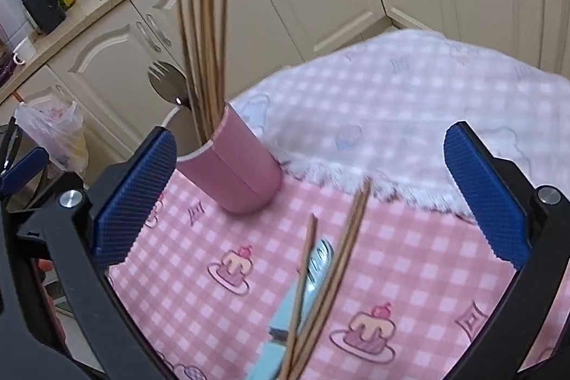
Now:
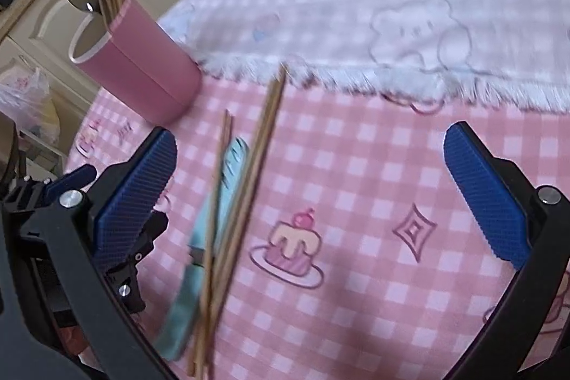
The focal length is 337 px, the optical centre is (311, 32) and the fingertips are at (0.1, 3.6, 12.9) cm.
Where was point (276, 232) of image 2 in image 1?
[355, 320]
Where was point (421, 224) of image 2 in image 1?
[477, 316]
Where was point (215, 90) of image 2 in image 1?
[297, 190]
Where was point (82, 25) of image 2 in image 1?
[169, 116]
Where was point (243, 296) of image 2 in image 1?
[320, 368]
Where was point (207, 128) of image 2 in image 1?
[290, 225]
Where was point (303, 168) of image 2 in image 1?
[383, 270]
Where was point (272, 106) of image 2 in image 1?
[357, 215]
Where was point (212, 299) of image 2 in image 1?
[291, 371]
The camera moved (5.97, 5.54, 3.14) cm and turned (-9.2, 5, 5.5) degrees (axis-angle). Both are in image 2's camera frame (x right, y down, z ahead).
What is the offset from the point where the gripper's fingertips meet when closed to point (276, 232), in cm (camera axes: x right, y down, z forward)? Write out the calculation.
In image 1: (355, 320)
Lens distortion: too large to triangulate
Estimated depth ≈ 19.2 cm
Right of the camera ≈ -2.4 cm
Down from the camera ≈ 13.2 cm
From the fingertips = (right, down, depth) − fingertips = (-2.4, 13.2, 19.2) − (0.1, 3.6, 12.9) = (-2.5, 9.6, 6.3) cm
Between the fingers? no
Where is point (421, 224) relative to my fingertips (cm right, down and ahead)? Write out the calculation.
In image 1: (477, 316)
Lens distortion: too large to triangulate
Estimated depth ≈ 16.2 cm
Right of the camera ≈ 6.2 cm
Down from the camera ≈ 11.0 cm
From the fingertips = (right, down, depth) − fingertips = (6.2, 11.0, 16.2) − (0.1, 3.6, 12.9) = (6.1, 7.4, 3.3) cm
Between the fingers? no
